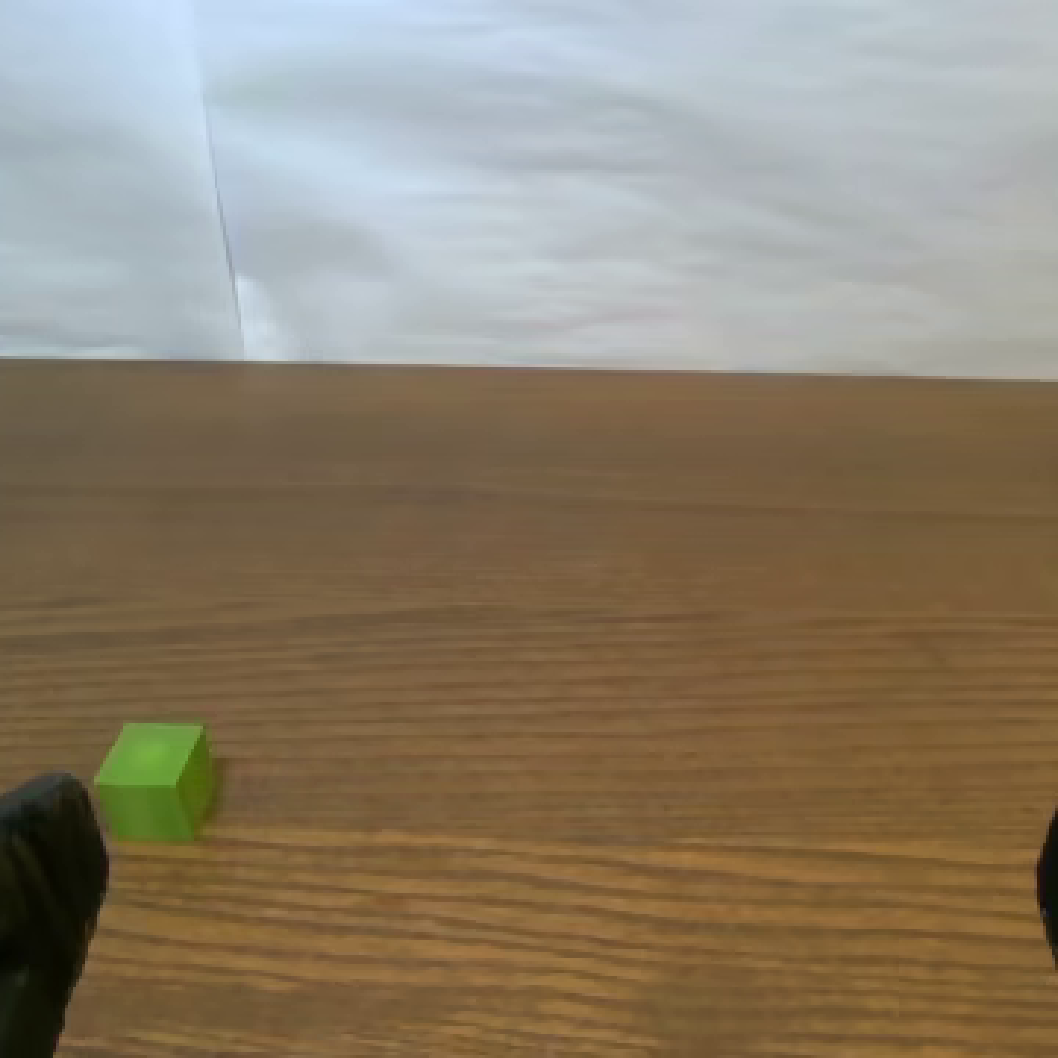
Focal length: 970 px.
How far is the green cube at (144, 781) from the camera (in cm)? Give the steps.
Actual size ≈ 3.7 cm
Edge pixels: (95, 781), (216, 781)
Apparent size = 216 - 95 = 121 px
Distance from the camera = focal length × actual size / apparent size = 970 × 3.7 / 121 = 29.7 cm
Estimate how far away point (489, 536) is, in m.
0.470
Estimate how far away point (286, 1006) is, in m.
0.264
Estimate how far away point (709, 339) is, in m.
0.634
